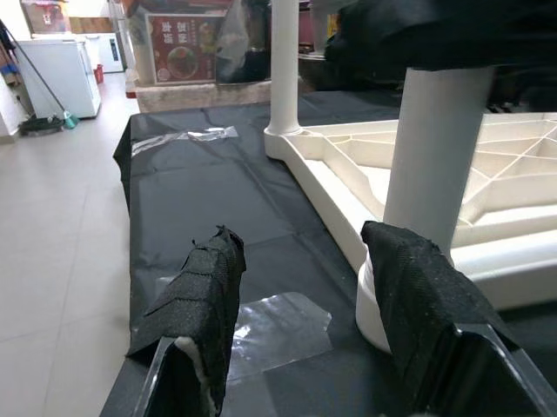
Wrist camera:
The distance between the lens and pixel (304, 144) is 46 cm.
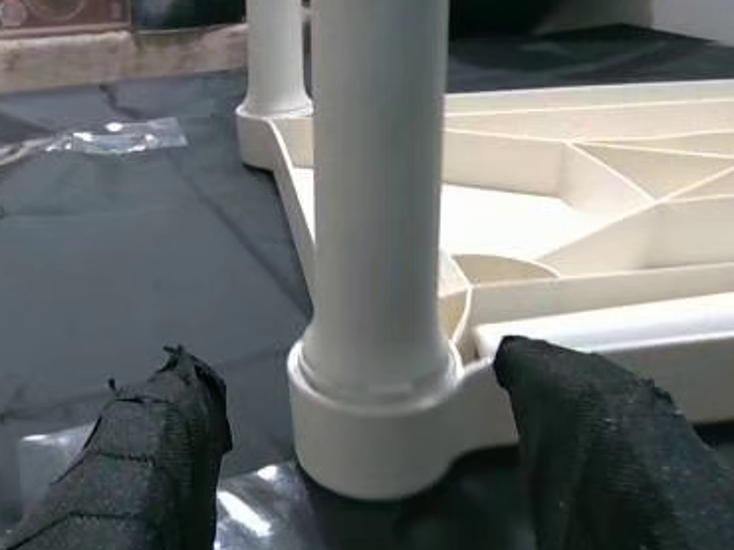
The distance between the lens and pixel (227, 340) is 33 cm.
